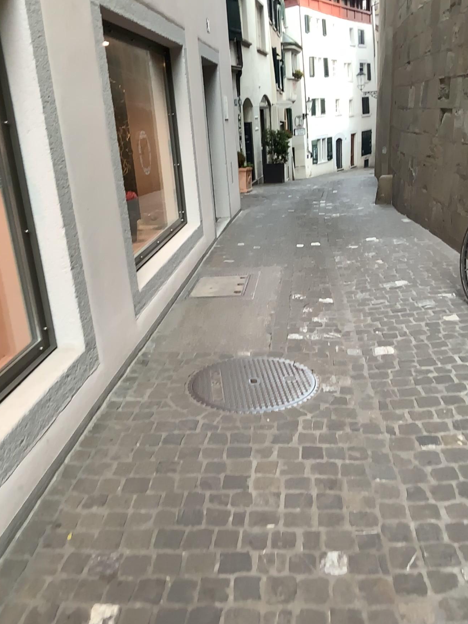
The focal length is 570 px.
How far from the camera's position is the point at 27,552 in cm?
207

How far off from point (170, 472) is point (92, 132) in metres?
1.77

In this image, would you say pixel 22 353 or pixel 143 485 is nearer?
pixel 143 485

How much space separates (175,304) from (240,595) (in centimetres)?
298

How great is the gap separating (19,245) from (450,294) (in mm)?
3077

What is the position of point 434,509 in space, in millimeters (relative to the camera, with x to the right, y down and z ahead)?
(735, 726, 2105)

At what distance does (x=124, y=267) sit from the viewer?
345 cm

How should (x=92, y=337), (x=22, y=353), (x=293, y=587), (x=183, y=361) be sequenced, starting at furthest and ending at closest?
1. (x=183, y=361)
2. (x=92, y=337)
3. (x=22, y=353)
4. (x=293, y=587)

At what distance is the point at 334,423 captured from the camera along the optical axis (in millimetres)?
2742

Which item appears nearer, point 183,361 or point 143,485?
point 143,485

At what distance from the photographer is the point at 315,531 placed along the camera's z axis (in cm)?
206

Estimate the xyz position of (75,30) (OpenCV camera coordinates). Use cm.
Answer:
(-79, -141, 287)

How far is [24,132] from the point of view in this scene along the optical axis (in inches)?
99.6

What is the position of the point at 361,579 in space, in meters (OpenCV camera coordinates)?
(0.41, 0.85, 1.83)

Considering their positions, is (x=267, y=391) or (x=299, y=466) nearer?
(x=299, y=466)

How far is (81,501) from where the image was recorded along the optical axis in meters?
2.30

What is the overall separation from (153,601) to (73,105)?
2.26 meters

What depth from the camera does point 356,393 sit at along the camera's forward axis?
3.01 m

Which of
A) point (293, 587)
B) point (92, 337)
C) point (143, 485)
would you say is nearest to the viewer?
point (293, 587)

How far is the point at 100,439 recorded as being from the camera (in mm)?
2733

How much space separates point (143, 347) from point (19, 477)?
5.38ft

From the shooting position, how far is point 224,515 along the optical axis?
218 centimetres

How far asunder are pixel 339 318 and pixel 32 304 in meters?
2.17
